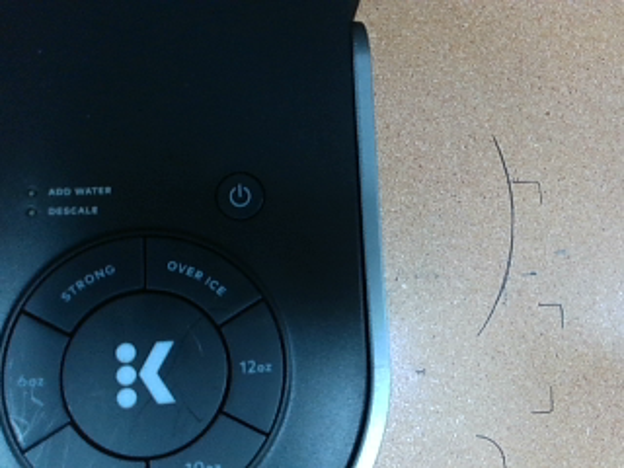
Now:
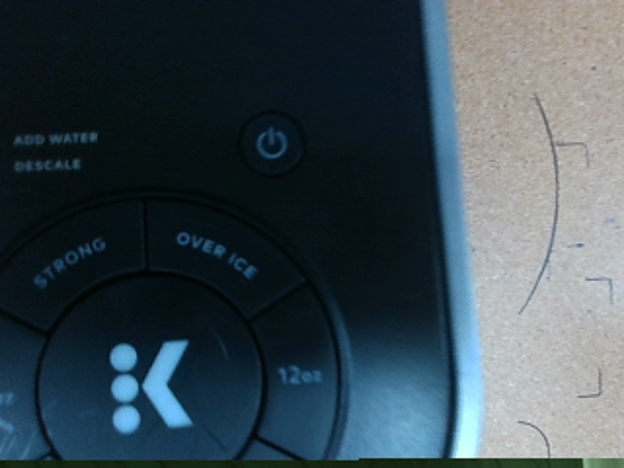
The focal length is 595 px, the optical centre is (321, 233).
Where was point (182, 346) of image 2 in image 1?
[169, 344]
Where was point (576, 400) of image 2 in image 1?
[529, 416]
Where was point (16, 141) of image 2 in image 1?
[50, 192]
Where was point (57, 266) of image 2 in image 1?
[78, 285]
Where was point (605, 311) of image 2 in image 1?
[556, 334]
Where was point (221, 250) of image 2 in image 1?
[200, 274]
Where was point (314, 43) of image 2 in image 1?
[272, 123]
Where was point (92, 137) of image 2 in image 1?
[107, 190]
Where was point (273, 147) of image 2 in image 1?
[241, 198]
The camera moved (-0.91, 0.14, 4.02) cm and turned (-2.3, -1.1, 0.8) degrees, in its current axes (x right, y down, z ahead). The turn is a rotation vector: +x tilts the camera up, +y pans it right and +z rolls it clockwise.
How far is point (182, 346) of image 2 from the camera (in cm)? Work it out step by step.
Match in image 1: (169, 344)
Lens distortion: small
Without the rotation = (169, 344) rotated by (2.3, 1.1, -0.8) degrees = (183, 321)
Parallax in y = 321 - 346 = -25 px
Pixels from centre = 321 - 233 = 88 px
Depth = (focal length × move down - pixels from centre × move ahead) / parallax = (595 × 0.14 - 88 × 4.02) / (-25) = (83.3 - 353.76) / (-25) = -270.46 / (-25) = 10.8 cm
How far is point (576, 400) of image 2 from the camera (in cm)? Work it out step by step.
Match in image 1: (529, 416)
Lens distortion: small
Without the rotation = (529, 416) rotated by (2.3, 1.1, -0.8) degrees = (542, 388)
Parallax in x = 542 - 576 = -34 px
Pixels from centre = 542 - 321 = 221 px
Depth = (focal length × move right - pixels from centre × move ahead) / parallax = (595 × (-0.91) - 221 × 4.02) / (-34) = (-541.45 - 888.42) / (-34) = -1429.87 / (-34) = 42.1 cm
